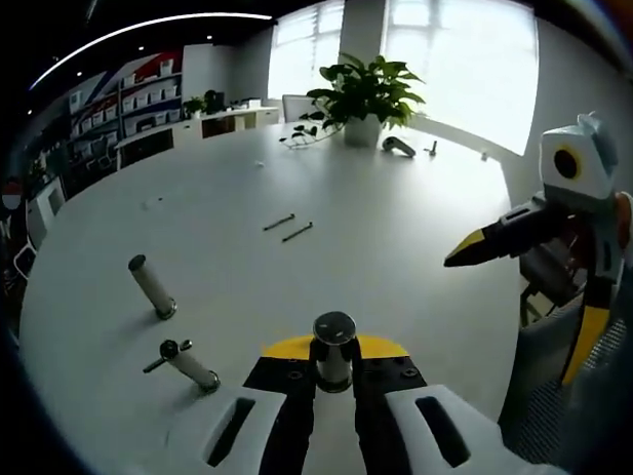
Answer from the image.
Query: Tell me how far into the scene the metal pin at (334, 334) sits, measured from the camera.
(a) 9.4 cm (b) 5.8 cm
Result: a
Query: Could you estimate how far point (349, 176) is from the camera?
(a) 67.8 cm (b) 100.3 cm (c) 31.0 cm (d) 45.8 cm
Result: d
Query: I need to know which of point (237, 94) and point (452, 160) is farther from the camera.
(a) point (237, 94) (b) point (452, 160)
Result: a
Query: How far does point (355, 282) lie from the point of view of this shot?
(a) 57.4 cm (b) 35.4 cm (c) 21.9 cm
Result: c
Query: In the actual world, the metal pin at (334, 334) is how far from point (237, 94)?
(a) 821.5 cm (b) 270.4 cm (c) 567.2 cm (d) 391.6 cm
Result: c
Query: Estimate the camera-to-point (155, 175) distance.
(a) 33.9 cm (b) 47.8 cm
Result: b
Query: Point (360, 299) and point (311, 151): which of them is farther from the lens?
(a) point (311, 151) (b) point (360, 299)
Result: a
